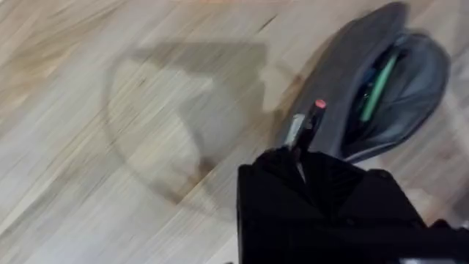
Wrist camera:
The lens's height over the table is 36 cm.
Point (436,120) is 0 cm above the table.
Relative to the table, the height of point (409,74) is 5 cm.
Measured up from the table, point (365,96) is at 3 cm.
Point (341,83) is 8 cm above the table.
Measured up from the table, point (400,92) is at 5 cm.
